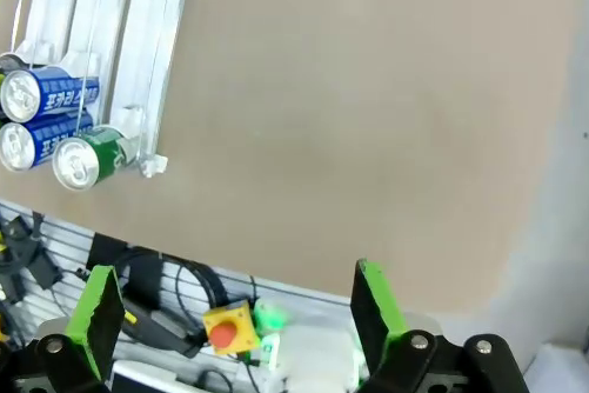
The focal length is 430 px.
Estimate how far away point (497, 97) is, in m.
0.448
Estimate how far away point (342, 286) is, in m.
0.518
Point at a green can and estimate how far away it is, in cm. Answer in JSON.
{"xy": [93, 157], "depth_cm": 37.7}
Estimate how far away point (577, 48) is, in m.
1.239
